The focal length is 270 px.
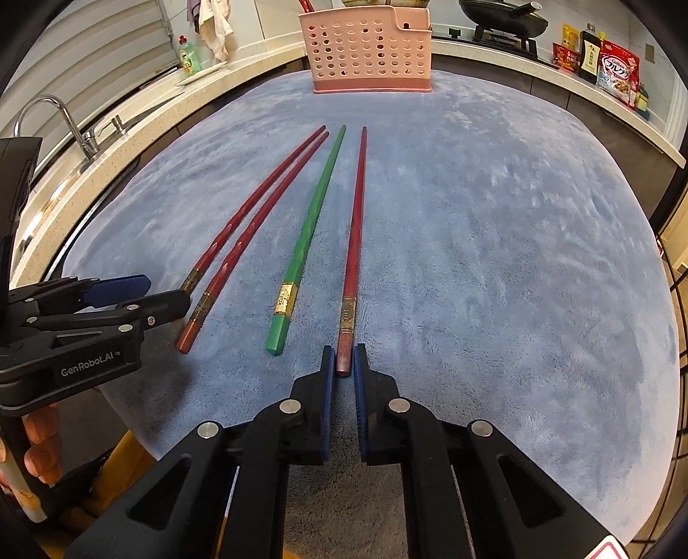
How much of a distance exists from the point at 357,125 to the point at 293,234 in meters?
0.169

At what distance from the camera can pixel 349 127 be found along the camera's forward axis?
0.820 ft

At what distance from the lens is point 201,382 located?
0.415 feet

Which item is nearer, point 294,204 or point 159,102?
point 294,204

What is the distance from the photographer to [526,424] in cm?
9.5

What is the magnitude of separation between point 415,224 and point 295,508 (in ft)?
0.573

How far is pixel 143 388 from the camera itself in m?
0.126

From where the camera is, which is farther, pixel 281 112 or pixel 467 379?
pixel 281 112

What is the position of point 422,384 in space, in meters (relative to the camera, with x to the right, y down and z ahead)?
(0.036, 0.045, 0.116)

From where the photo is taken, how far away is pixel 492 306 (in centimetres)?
13.1

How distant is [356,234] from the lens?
0.165 meters

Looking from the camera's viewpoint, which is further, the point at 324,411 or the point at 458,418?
the point at 458,418

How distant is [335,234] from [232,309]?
0.079 m

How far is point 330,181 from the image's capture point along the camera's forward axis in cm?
19.9

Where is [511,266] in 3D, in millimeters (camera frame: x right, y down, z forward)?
(102, -14, 141)

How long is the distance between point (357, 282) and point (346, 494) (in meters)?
0.109

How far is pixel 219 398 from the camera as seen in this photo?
0.121 metres

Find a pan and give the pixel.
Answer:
[503,16]
